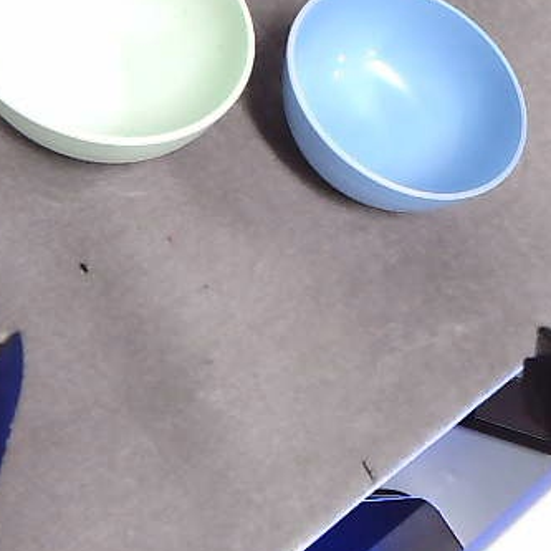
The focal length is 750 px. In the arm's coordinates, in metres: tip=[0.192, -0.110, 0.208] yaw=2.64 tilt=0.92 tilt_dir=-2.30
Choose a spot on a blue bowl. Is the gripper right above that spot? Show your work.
Blue bowl: at (406, 91)
Where the gripper would land: (134, 519)
Offset right in the image ≈ 0.139 m
Offset up in the image ≈ 0.243 m
Image right, in the arm's axes = (cos(yaw), sin(yaw)) = (cos(2.64), sin(2.64)) = (-0.877, 0.481)
Image up, in the arm's axes = (-sin(yaw), cos(yaw)) = (-0.481, -0.877)
Move = offset right · image right + offset up · image up = 0.139 · (-0.877, 0.481) + 0.243 · (-0.481, -0.877) = (-0.239, -0.146) m
New position = tip + move = (0.192, -0.110) + (-0.239, -0.146) = (-0.047, -0.256) m
Length of the move = √((-0.239)² + (-0.146)²) = 0.280 m
Lined up (within 0.02 m)? 0.280 ≥ 0.02, so no
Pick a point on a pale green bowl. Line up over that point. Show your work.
Pale green bowl: at (101, 32)
Where the gripper would land: (134, 519)
Offset right in the image ≈ -0.042 m
Offset up in the image ≈ 0.238 m
Image right, in the arm's axes = (cos(yaw), sin(yaw)) = (cos(2.64), sin(2.64)) = (-0.877, 0.481)
Image up, in the arm's axes = (-sin(yaw), cos(yaw)) = (-0.481, -0.877)
Move = offset right · image right + offset up · image up = -0.042 · (-0.877, 0.481) + 0.238 · (-0.481, -0.877) = (-0.078, -0.229) m
New position = tip + move = (0.192, -0.110) + (-0.078, -0.229) = (0.114, -0.339) m
Length of the move = √((-0.078)² + (-0.229)²) = 0.242 m
Already lined up (within 0.02 m)? 0.242 ≥ 0.02, so no
